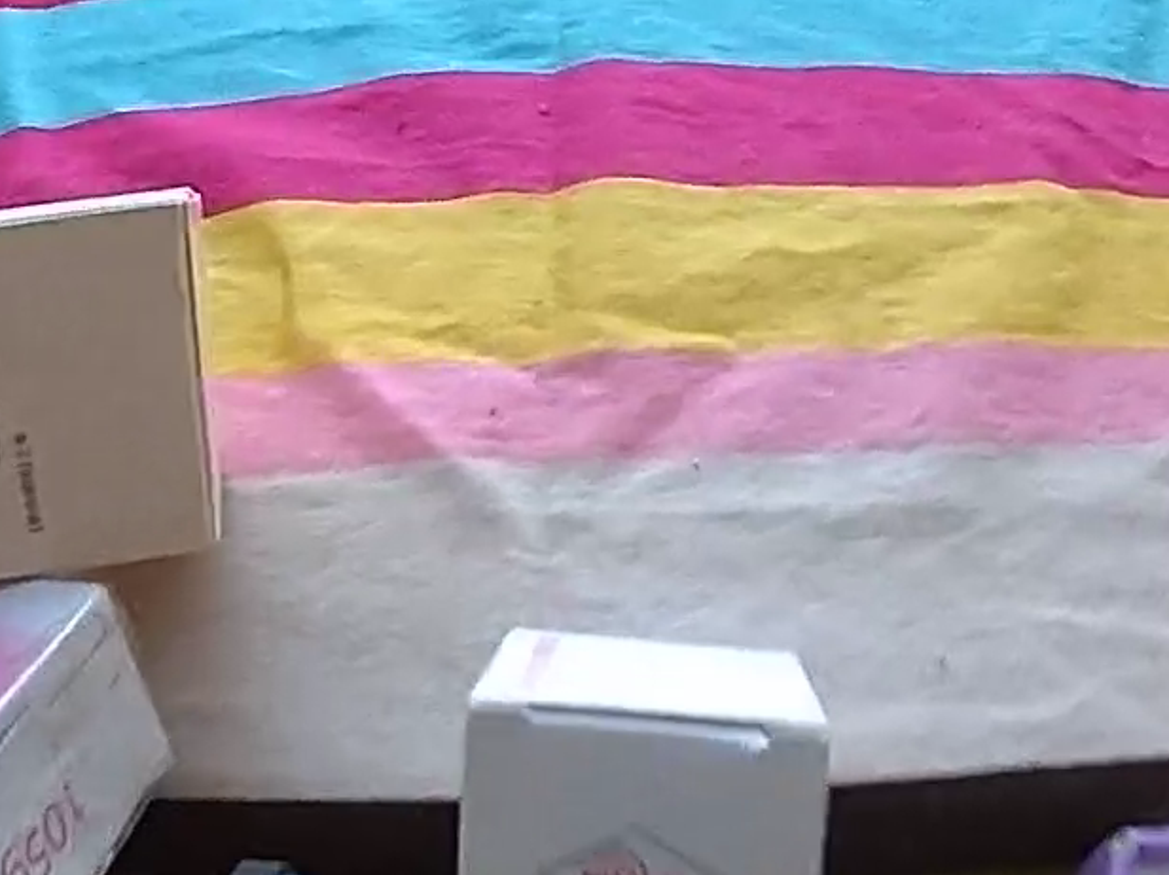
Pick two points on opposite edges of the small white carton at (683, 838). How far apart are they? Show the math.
Actual size ≈ 4.0 cm
Edges: (460, 821), (821, 850)
Size in pixels = √((821 - 460)² + (850 - 821)²) = 362 px
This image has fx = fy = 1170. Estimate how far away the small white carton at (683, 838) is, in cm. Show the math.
Depth = focal length × actual size / size in pixels = 1170 × 4.0 / 362 = 12.9 cm
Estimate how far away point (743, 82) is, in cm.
25.0
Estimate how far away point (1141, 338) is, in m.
0.22
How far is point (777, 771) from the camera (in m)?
0.12
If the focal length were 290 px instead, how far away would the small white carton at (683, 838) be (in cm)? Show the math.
Depth = focal length × actual size / size in pixels = 290 × 4.0 / 362 = 3.2 cm
